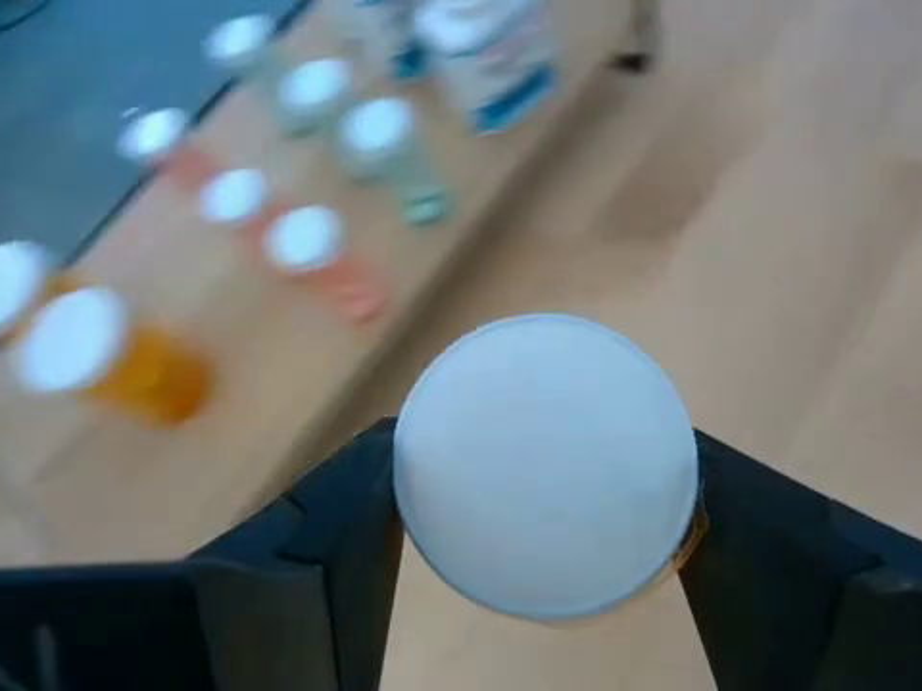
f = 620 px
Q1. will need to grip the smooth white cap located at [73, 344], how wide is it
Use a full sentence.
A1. Side to side, the width of the smooth white cap located at [73, 344] is about 49 mm.

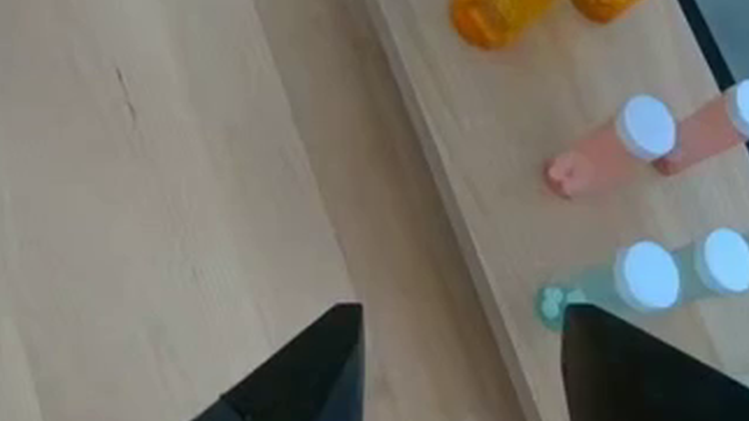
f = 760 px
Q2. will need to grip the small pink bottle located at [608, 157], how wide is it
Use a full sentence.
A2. Side to side, the width of the small pink bottle located at [608, 157] is about 25 mm.

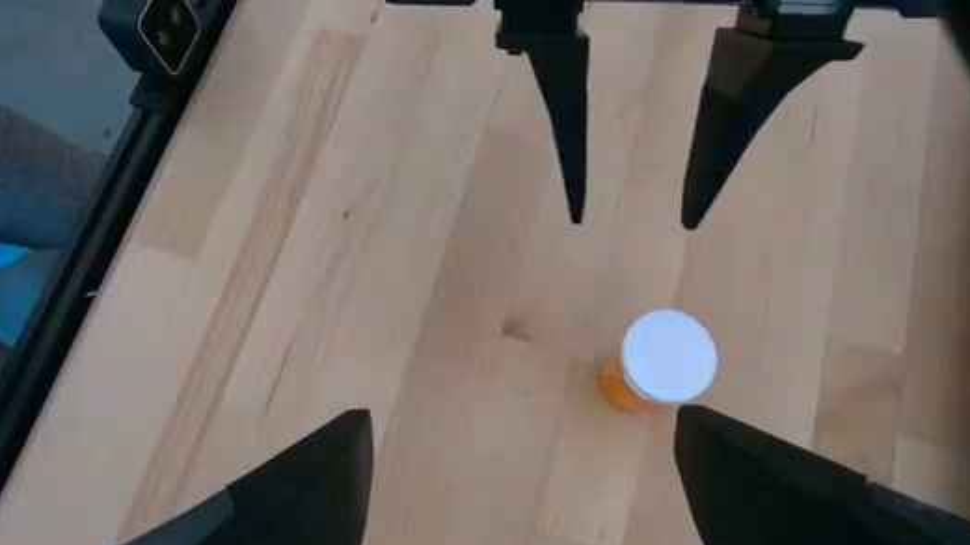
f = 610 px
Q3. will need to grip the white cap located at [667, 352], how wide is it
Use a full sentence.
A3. Side to side, the width of the white cap located at [667, 352] is about 45 mm.

